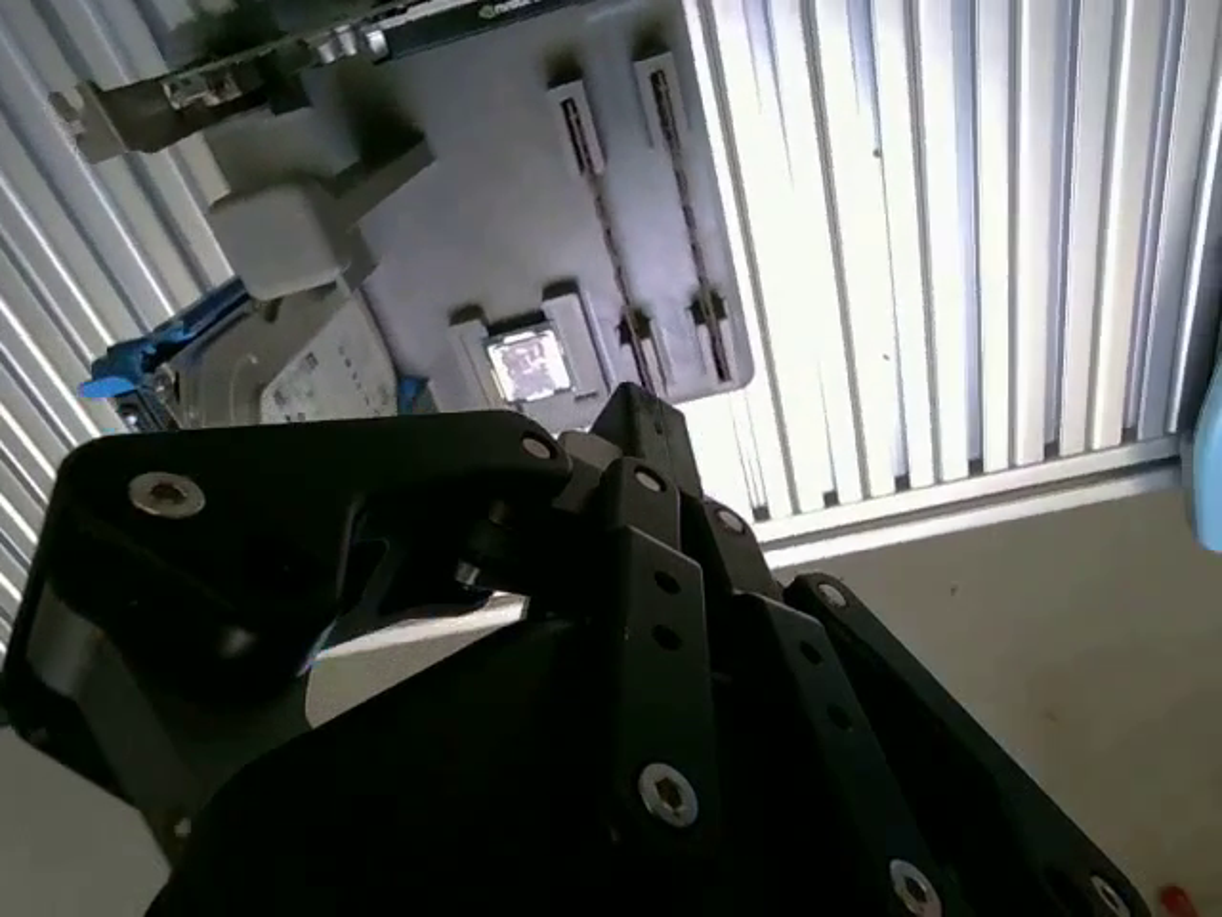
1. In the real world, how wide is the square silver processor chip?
3.5 centimetres
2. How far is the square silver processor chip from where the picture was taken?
36.1 centimetres
